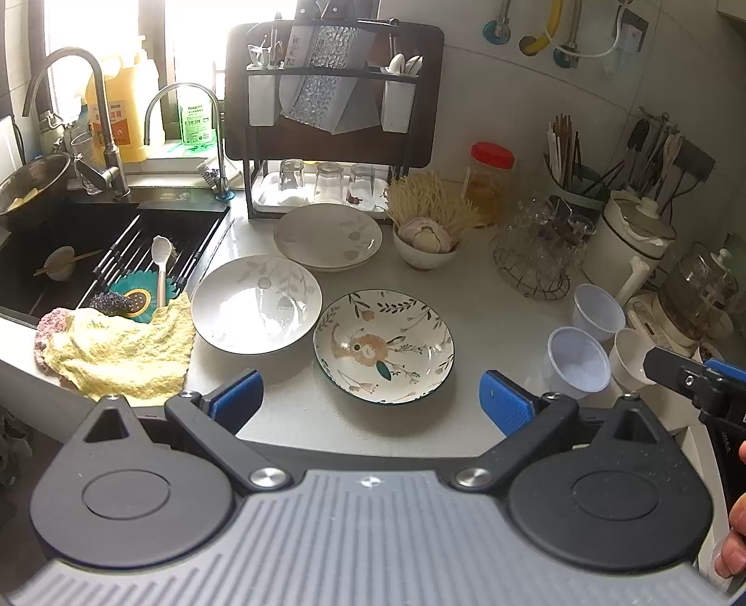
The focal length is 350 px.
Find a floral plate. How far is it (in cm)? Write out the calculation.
Position in the image: (382, 346)
Edges: (321, 315), (446, 377)
Apparent size = sqrt((446 - 321)^2 + (377 - 315)^2) = 140 px
Real size ≈ 18.1 cm
Depth = focal length * real size / apparent size = 350 * 18.1 / 140 = 45.3 cm
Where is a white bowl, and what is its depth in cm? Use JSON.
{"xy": [576, 369], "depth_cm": 48.2}
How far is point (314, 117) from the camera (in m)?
0.520
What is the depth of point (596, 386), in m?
0.427
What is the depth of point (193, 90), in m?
0.625
